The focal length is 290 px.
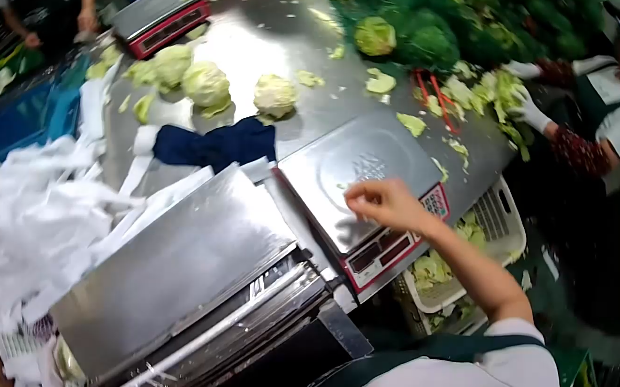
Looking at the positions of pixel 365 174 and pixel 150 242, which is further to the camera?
pixel 365 174

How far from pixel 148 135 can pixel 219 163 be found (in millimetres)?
201

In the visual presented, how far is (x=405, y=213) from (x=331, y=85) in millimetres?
515

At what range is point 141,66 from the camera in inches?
28.05

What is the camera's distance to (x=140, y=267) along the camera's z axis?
0.42 m

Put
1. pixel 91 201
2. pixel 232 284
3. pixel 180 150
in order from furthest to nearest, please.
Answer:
pixel 180 150
pixel 91 201
pixel 232 284

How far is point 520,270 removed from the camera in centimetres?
137.9

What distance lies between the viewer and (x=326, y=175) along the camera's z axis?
0.57 meters

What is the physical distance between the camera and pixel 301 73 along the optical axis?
30.87 inches

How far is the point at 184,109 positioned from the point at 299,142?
331 millimetres

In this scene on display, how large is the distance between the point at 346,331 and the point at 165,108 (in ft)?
2.36

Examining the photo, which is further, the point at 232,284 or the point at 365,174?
the point at 365,174

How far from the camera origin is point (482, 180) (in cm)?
72.1

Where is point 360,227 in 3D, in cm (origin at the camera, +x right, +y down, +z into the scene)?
(9.6, 6.3, 53.7)

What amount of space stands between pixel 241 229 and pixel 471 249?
1.157 ft

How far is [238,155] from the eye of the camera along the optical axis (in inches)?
24.42

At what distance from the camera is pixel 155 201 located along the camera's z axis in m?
0.58

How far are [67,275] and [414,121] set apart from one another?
942mm

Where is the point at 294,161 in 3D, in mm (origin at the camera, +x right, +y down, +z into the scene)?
(-31, -63, 573)

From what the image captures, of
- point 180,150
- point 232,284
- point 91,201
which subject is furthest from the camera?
point 180,150

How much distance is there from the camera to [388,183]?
15.36 inches

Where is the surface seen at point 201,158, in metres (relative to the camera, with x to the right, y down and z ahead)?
(-0.251, -0.082, 0.634)
